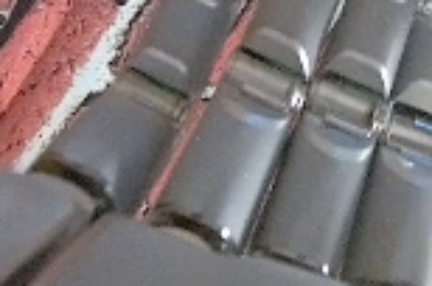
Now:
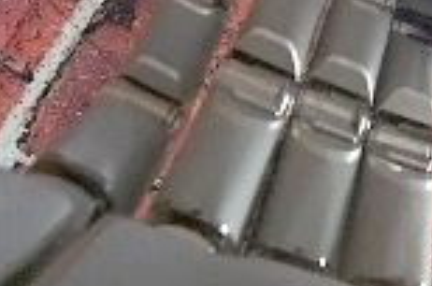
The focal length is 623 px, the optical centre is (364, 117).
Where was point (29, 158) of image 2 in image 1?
[119, 81]
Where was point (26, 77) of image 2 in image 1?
out of view
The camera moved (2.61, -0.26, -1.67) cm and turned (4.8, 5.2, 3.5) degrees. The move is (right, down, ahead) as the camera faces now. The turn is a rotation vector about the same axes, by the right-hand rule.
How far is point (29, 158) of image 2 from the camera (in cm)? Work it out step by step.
Match in image 1: (119, 81)
Lens distortion: small
Without the rotation = (119, 81) rotated by (-4.8, -5.2, -3.5) degrees = (51, 150)
Shift in x = 51 − 29 = 22 px
Pixels from centre = 51 − 364 = -313 px
Depth = (focal length × move right − pixels from centre × move ahead) ÷ shift = (623 × 2.61 − (-313) × (-1.67)) ÷ 22 = (1626.03 − 522.71) ÷ 22 = 1103.32 ÷ 22 = 50.2 cm
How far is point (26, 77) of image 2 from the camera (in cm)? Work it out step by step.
Match in image 1: out of view, so can't triangulate
Depth ≈ 49.8 cm
